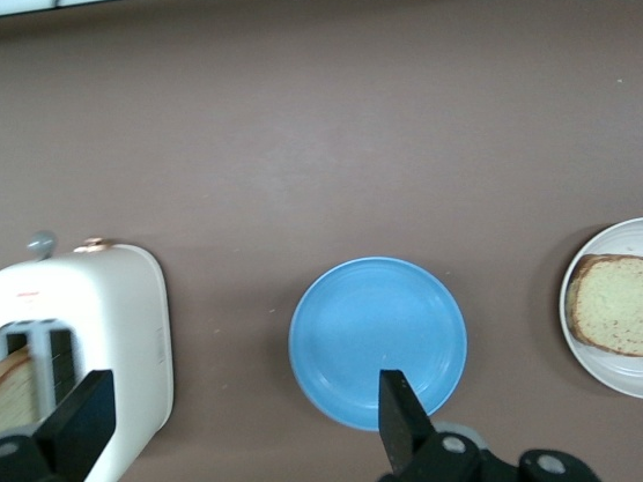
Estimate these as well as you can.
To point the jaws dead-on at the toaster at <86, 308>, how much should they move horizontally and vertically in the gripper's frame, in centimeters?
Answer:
Shift 15.7cm to the left and 4.4cm down.
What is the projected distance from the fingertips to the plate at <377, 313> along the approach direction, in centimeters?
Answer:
Approximately 34.9cm.
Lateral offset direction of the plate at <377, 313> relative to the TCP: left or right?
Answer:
Easy: right.
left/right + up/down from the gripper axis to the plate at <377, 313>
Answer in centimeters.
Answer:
You'd move 12.7cm to the right and 9.0cm down.
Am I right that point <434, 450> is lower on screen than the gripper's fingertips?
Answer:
Yes.
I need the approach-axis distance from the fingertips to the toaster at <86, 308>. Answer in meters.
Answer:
0.224m more.
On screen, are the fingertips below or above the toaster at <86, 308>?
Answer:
The fingertips appear below the toaster at <86, 308> in the photo.
